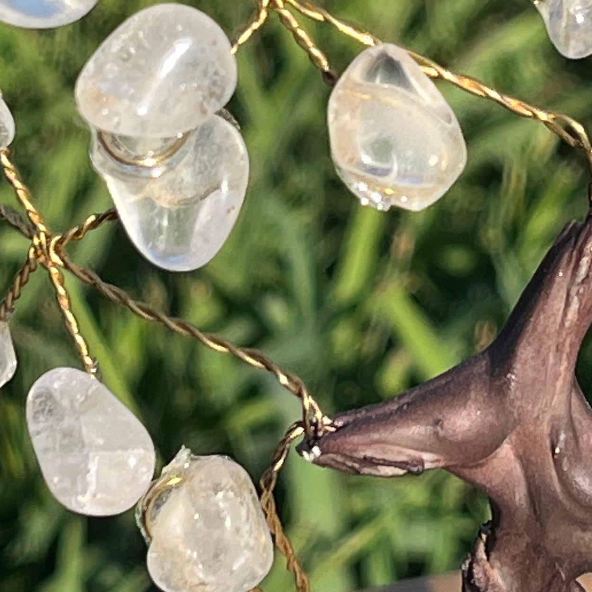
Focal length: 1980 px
Operator: Checking: how far is the twisted gold wire near (200, 336) from my camera right now?
Robot: From the viewpoint of this photo, the twisted gold wire near (200, 336) is 154 millimetres away.
Operator: Quick one: depth of the surface at (127, 474)?
Robot: From the viewpoint of this photo, the surface at (127, 474) is 159 millimetres away.
Operator: need distance the surface at (127, 474) to the twisted gold wire near (200, 336)
Robot: The surface at (127, 474) and the twisted gold wire near (200, 336) are 14 millimetres apart.
Operator: How far is the surface at (119, 165) from where the picture was taken?
Robot: The camera is separated from the surface at (119, 165) by 153 millimetres.
Operator: Camera-to-surface at (447, 423) range?
Robot: From where the picture was taken, the surface at (447, 423) is about 163 millimetres away.
